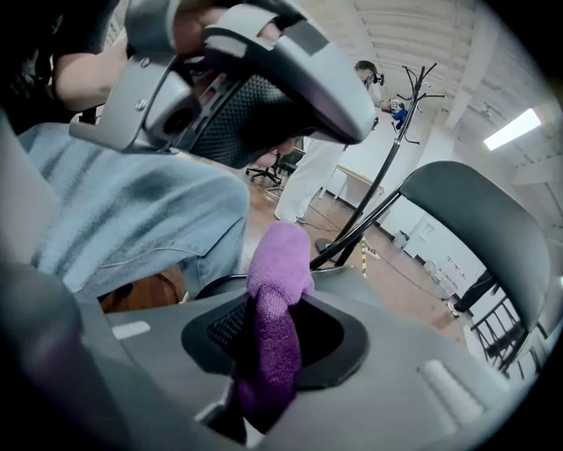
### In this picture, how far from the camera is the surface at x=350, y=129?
About 0.065 m

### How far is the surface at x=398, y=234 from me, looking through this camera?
About 2.088 m

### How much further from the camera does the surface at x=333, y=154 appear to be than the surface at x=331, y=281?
About 0.624 m

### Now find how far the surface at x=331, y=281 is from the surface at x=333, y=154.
About 0.923 m

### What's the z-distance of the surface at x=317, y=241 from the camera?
About 1.144 m

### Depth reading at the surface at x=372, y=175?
About 2.463 m

